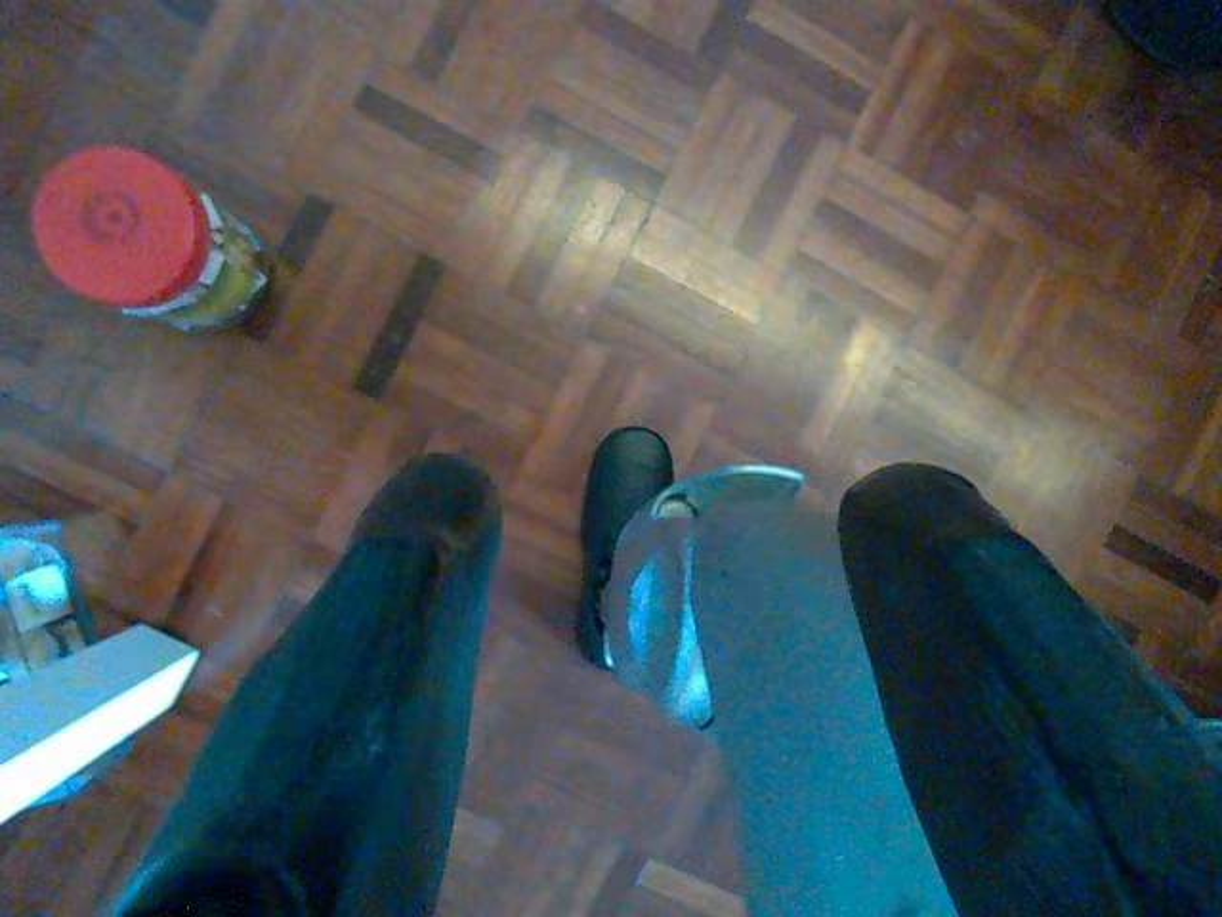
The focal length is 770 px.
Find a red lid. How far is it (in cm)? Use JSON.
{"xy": [121, 220], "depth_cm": 48.5}
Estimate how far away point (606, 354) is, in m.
0.65
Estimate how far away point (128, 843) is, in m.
0.64
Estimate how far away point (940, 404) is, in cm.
68.4
